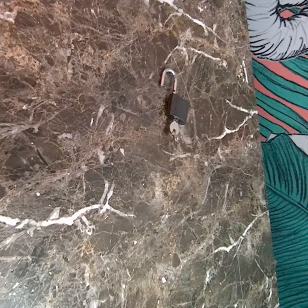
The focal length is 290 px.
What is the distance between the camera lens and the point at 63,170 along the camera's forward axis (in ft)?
0.861

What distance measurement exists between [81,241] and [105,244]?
0.102 feet

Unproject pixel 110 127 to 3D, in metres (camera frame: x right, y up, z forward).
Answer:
(-0.048, 0.027, 0.312)

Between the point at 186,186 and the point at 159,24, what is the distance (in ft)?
0.666

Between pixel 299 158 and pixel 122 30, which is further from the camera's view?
pixel 299 158

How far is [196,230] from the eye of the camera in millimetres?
422

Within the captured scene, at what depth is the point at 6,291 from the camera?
8.41 inches

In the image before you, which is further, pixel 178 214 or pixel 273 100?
pixel 273 100

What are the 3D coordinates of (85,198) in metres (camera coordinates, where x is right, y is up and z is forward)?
(-0.069, -0.041, 0.279)

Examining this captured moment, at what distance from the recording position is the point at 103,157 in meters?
0.301

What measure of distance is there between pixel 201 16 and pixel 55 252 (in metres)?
0.385

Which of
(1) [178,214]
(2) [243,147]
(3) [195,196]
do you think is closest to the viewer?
(1) [178,214]

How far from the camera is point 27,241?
23.0 cm

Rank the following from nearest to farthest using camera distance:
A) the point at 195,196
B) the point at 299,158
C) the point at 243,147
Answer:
the point at 195,196 → the point at 243,147 → the point at 299,158

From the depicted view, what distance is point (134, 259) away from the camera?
325 millimetres

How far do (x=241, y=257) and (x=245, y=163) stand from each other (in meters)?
0.147

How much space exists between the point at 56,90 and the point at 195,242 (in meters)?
0.272

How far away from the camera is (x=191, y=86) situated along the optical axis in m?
0.436

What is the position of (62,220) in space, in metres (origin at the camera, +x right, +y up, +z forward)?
(-0.086, -0.057, 0.258)

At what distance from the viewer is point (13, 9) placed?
233 mm

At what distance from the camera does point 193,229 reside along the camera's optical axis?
417 millimetres

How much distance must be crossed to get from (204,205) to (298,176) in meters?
0.286

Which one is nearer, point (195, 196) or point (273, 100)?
point (195, 196)
